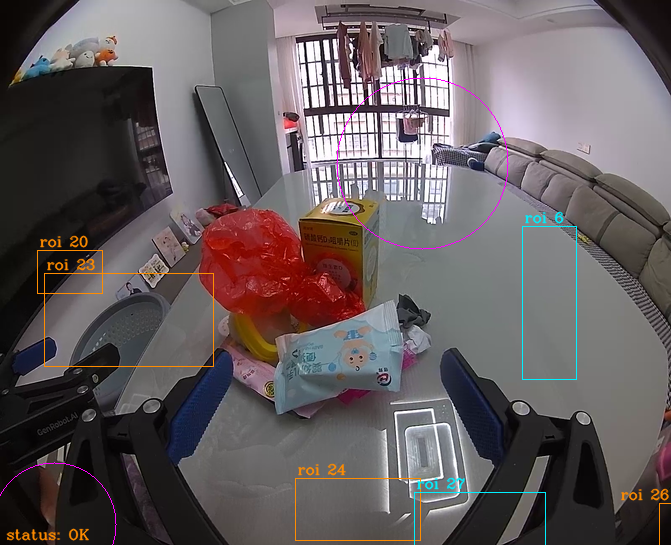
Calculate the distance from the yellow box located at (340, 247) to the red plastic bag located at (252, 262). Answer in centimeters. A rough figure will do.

8 cm

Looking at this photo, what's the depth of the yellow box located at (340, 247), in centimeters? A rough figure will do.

23 cm

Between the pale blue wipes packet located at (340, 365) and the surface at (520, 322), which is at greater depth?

the surface at (520, 322)

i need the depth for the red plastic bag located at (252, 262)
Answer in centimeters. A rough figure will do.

20 cm

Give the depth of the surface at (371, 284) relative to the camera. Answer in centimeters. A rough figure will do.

29 cm

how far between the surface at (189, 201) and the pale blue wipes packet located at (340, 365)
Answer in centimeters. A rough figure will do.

175 cm

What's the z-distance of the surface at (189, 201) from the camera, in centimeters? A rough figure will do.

147 cm

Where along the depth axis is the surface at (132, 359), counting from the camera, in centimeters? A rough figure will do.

42 cm

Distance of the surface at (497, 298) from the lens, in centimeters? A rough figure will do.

30 cm

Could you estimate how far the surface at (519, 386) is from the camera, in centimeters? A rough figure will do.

19 cm

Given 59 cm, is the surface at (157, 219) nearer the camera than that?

no

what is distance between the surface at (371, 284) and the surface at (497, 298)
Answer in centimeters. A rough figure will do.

18 cm

